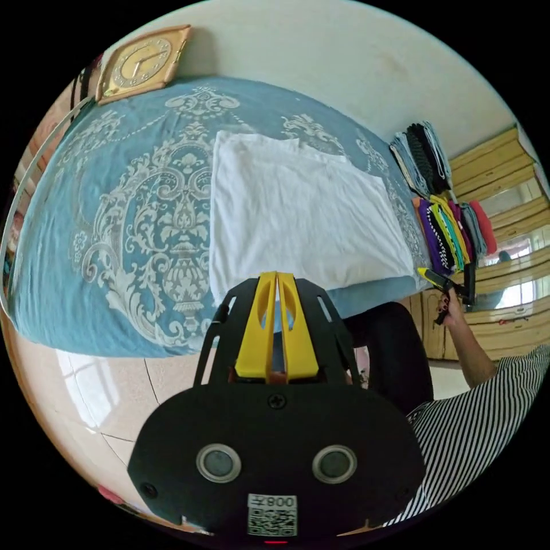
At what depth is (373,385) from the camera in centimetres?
37.2

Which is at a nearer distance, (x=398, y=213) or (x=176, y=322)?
(x=176, y=322)

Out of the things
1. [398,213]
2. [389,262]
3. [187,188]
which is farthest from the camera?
[398,213]

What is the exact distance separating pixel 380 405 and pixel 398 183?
3.327 ft

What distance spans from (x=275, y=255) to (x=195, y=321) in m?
0.171

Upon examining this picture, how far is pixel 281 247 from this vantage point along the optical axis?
0.939 feet

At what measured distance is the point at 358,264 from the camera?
34.7 cm

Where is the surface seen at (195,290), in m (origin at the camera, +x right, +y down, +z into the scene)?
(-0.123, 0.016, 0.227)

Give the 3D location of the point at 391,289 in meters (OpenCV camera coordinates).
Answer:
(0.339, 0.026, 0.408)

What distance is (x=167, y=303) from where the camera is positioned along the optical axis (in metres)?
0.207

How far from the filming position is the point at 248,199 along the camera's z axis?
0.278 m

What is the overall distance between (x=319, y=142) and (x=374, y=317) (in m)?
0.614

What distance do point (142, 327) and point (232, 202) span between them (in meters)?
0.257

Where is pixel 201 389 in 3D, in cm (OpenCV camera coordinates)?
(-2.8, 4.1, 4.8)

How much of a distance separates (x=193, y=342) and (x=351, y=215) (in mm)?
451

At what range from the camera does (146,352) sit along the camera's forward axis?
0.634 ft

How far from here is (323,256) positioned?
32.0cm

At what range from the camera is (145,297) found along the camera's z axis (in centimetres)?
19.5

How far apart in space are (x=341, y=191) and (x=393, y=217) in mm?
245

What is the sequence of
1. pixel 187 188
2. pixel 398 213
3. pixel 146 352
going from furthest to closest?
pixel 398 213
pixel 187 188
pixel 146 352

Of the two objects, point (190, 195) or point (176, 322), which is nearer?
point (176, 322)

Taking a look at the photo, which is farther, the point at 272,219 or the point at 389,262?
the point at 389,262

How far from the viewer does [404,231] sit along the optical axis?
0.513 m
